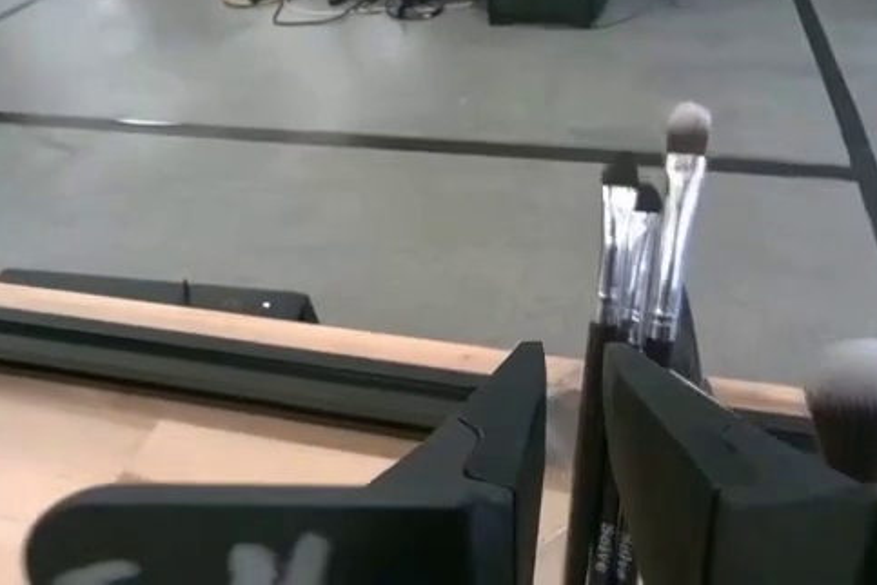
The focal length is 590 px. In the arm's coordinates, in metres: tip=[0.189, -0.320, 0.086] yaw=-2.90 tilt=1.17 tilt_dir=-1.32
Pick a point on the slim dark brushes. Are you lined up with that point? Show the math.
Slim dark brushes: at (641, 229)
Where the gripper would land, going straight down: (560, 558)
Gap right in the picture ≈ 0.018 m
Gap up in the picture ≈ 0.034 m
Picture right, in the arm's axes = (cos(yaw), sin(yaw)) = (cos(-2.90), sin(-2.90)) = (-0.971, -0.239)
Picture up, in the arm's axes = (-sin(yaw), cos(yaw)) = (0.239, -0.971)
Move = gap right × picture right + gap up × picture up = 0.018 × (-0.971, -0.239) + 0.034 × (0.239, -0.971) = (-0.009, -0.037) m
New position = tip + move = (0.189, -0.320) + (-0.009, -0.037) = (0.180, -0.357) m
Length of the move = √((-0.009)² + (-0.037)²) = 0.038 m
Lined up (within 0.02 m)? 0.038 ≥ 0.02, so no
